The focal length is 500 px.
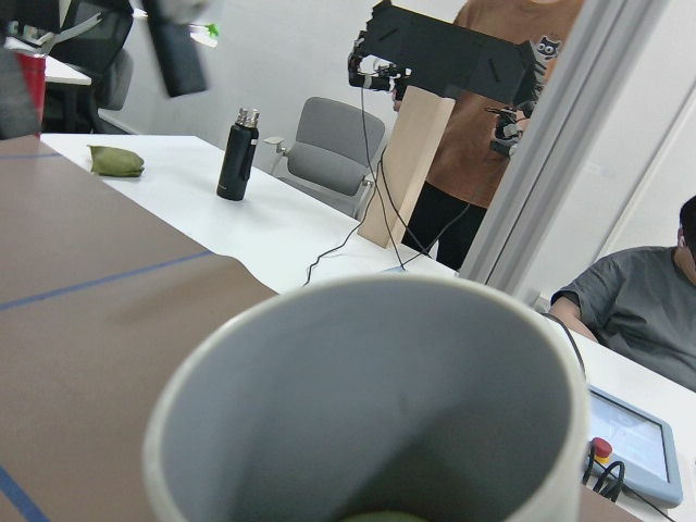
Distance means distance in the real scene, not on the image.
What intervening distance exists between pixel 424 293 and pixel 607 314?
1.413 meters

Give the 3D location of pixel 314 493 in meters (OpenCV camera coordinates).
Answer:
(-0.012, 0.079, 0.171)

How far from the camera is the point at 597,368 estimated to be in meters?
1.056

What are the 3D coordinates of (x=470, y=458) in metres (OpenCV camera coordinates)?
(0.038, 0.063, 0.160)

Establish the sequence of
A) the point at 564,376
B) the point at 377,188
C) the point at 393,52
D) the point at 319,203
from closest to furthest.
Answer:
the point at 564,376
the point at 393,52
the point at 377,188
the point at 319,203

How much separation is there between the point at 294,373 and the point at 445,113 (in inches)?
45.31

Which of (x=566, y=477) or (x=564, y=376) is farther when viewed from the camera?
(x=564, y=376)

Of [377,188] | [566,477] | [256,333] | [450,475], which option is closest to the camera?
[566,477]

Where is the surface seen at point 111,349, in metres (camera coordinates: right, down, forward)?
(-0.248, 0.094, 0.523)

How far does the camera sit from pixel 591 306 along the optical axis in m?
1.384

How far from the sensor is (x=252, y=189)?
1404 mm

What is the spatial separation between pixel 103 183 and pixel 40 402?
54.5 centimetres

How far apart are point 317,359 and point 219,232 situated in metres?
0.981

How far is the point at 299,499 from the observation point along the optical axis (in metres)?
0.168

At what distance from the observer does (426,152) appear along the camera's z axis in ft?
4.044

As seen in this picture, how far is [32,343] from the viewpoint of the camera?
1.632 feet

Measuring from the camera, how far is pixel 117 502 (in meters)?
0.378

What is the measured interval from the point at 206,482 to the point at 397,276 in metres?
0.076

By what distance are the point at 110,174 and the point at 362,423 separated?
3.897 ft

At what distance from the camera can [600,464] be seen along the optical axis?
0.717 meters

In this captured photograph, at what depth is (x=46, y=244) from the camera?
0.663 metres

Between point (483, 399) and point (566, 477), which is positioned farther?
point (483, 399)

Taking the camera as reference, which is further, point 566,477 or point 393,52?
point 393,52
